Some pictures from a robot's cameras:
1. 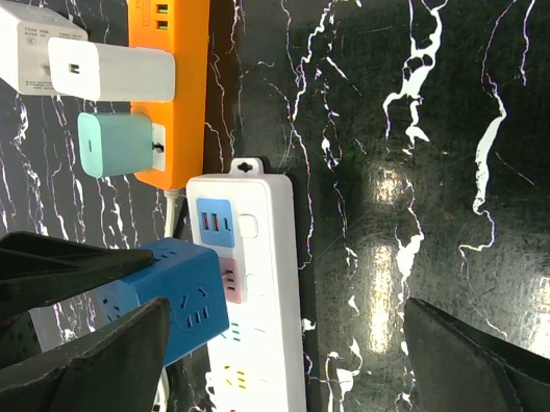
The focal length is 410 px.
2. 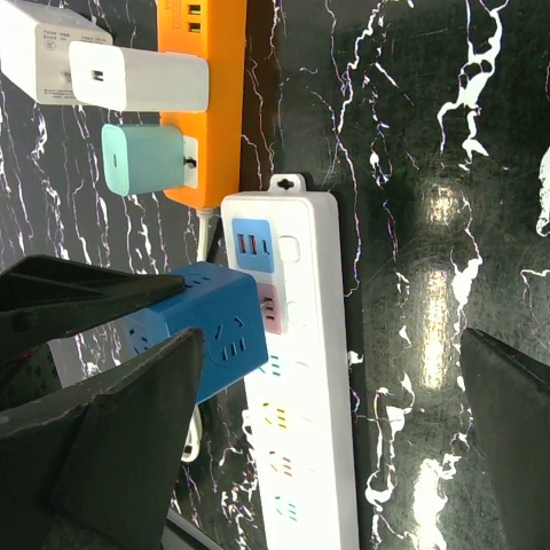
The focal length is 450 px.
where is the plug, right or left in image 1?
left

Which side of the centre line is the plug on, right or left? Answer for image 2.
left

